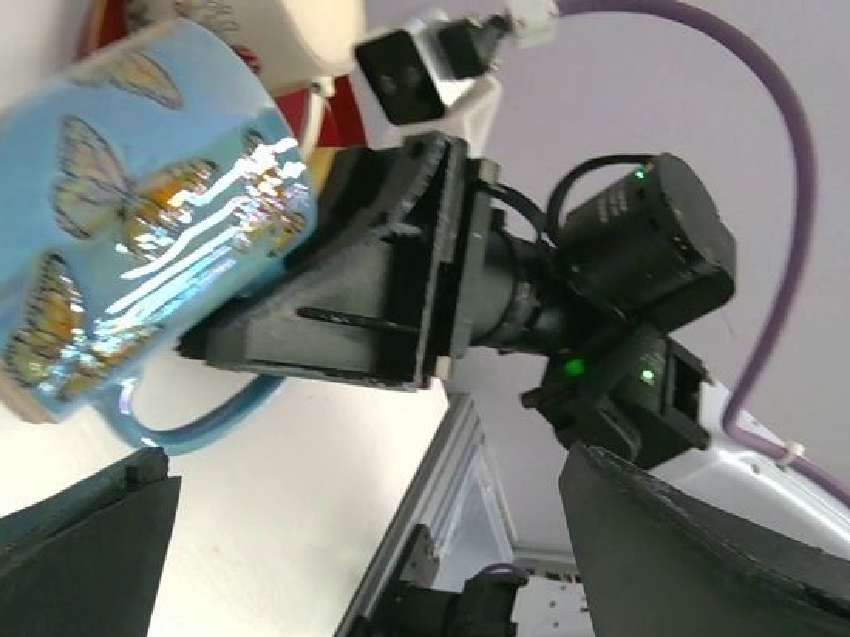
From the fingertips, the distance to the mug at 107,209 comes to 9.8 centimetres.
